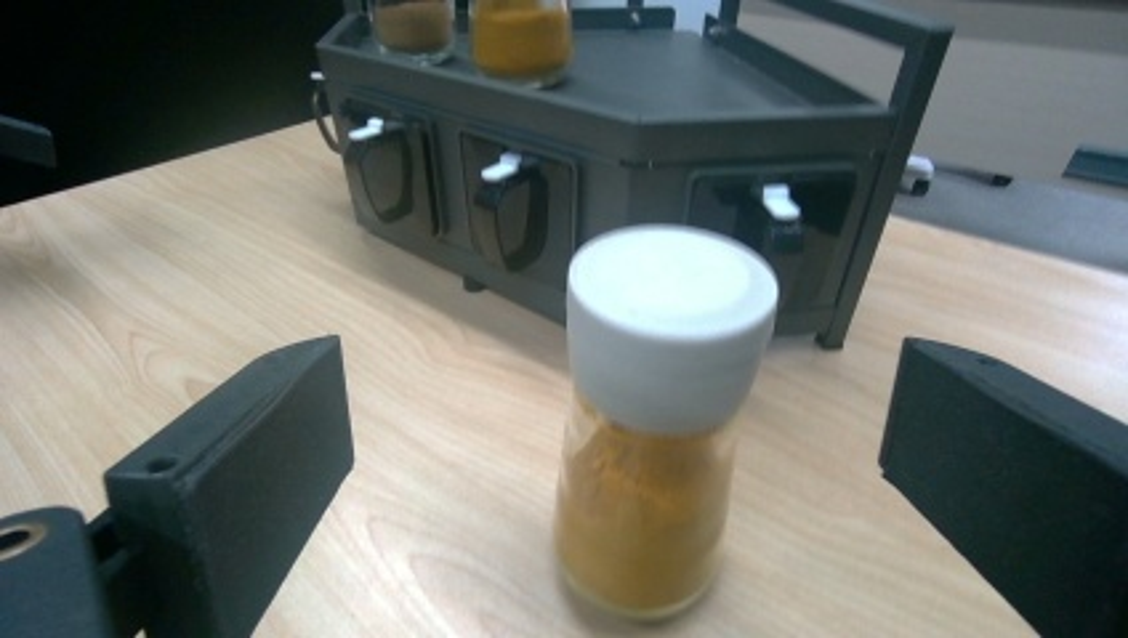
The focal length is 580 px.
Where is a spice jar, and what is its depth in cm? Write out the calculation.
Pixel: (663, 426)
Edge pixels: (570, 417), (738, 426)
Span in pixels = sqrt((738 - 570)^2 + (426 - 417)^2) = 168 px
Real span ≈ 5.7 cm
Depth = focal length * real span / span in pixels = 580 * 5.7 / 168 = 19.7 cm
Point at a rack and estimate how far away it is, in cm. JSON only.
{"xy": [690, 120], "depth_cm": 29.0}
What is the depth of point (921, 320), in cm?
41.9
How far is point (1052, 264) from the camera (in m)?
0.479
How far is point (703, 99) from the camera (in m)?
0.376
